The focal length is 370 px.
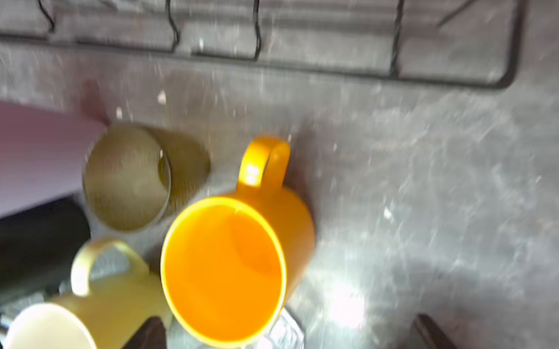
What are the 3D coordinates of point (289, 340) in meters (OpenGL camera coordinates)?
(0.008, -0.126, -0.325)

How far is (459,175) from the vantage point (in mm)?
277

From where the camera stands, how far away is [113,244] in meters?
0.281

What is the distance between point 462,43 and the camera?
0.266 m

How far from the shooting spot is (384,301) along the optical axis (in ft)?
0.986

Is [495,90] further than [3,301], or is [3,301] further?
[3,301]

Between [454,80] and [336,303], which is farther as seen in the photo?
[336,303]

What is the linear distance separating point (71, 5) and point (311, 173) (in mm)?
286

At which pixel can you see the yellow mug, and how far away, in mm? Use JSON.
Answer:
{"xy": [226, 270], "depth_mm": 299}

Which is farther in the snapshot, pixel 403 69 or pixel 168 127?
pixel 168 127

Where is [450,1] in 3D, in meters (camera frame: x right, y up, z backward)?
(0.128, 0.121, -0.265)

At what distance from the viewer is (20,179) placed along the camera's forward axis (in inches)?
9.95

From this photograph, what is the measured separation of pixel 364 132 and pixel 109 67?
0.811 ft

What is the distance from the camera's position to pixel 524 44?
25.6 centimetres

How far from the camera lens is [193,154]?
0.296 metres

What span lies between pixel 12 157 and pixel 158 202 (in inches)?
3.80

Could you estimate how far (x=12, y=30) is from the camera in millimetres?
379

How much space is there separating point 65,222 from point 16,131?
0.118m
